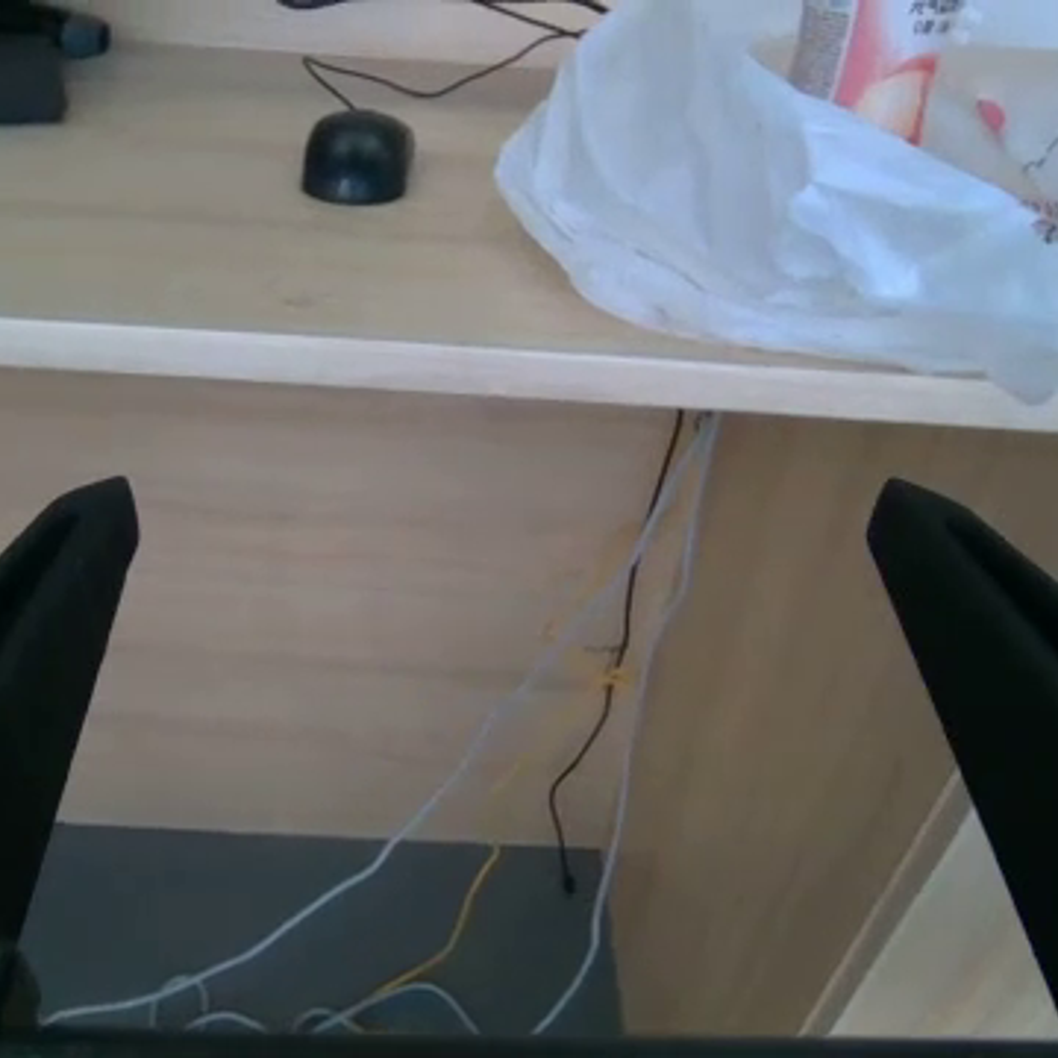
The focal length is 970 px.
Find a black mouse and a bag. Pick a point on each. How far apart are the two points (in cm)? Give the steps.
Black mouse: pixel (360, 151), depth ≈ 44.4 cm
Bag: pixel (985, 251), depth ≈ 26.2 cm
Offset in the image plane ≈ 21.2 cm
Depth offset = 44.4 − 26.2 = 18.2 cm
Distance = √(offset in the image plane² + depth offset²) = √(21.2² + 18.2²) = 27.9 cm
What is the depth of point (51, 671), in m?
0.101
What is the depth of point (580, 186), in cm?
36.7
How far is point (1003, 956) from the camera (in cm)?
54.6
